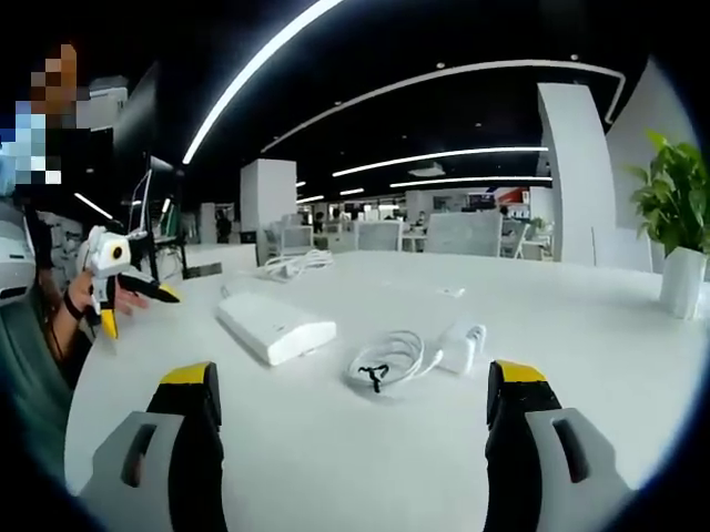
distance from the point at column 292, row 251 to the point at column 521, row 211?
A. 436 centimetres
B. 904 centimetres
C. 211 centimetres
D. 102 centimetres
=> A. 436 centimetres
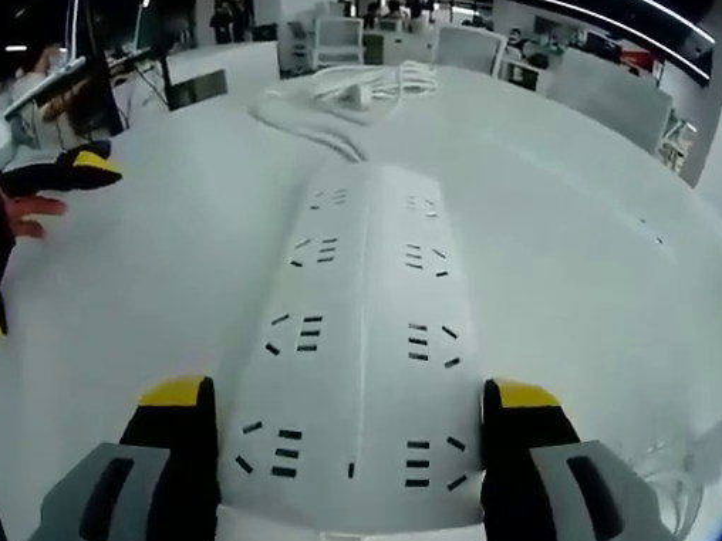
distance from the point at column 171, row 125 to the point at column 482, row 156?
A. 68 centimetres
B. 46 centimetres
=> B. 46 centimetres
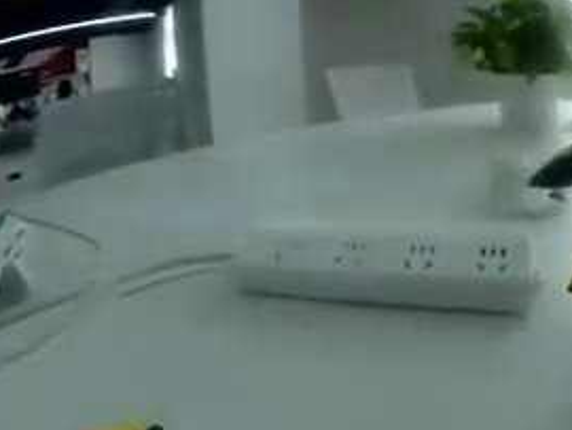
distance from the point at column 541, row 49 to the point at column 429, row 395?
A. 20 centimetres
B. 40 centimetres
C. 161 centimetres
D. 80 centimetres
=> D. 80 centimetres
